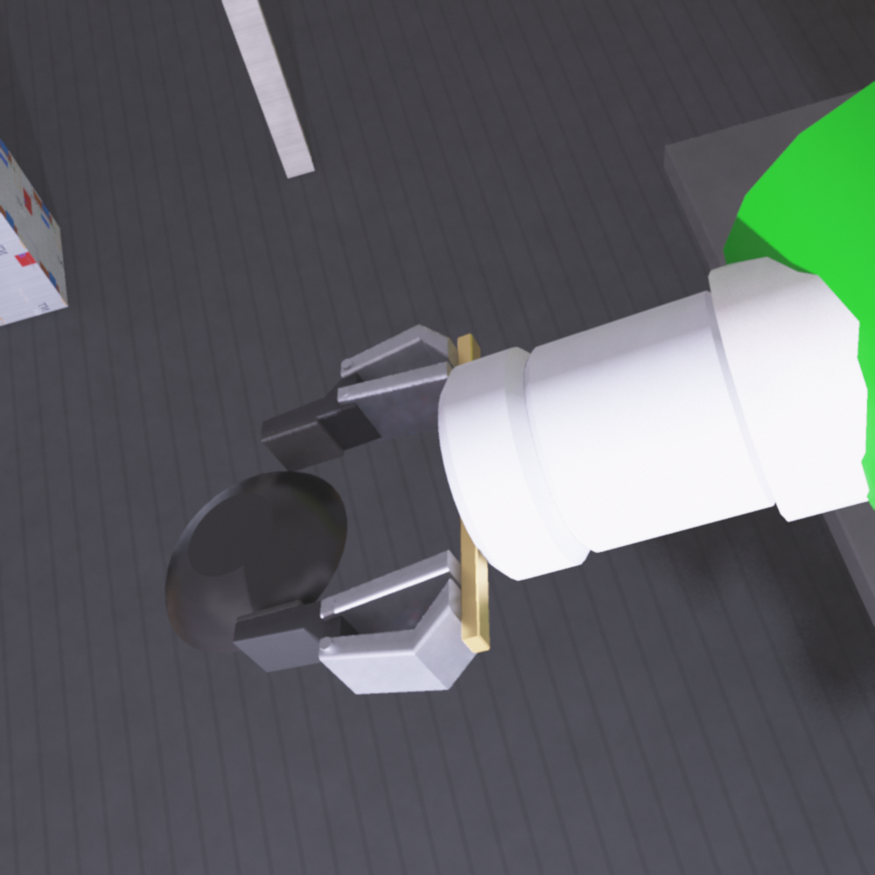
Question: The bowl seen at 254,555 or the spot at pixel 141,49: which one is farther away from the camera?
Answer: spot at pixel 141,49

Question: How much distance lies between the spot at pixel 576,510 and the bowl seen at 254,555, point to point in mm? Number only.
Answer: 123

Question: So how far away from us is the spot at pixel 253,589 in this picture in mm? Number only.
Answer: 415

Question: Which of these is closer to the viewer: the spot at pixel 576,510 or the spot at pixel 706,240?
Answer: spot at pixel 576,510

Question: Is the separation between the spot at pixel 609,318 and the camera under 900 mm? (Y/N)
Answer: N.

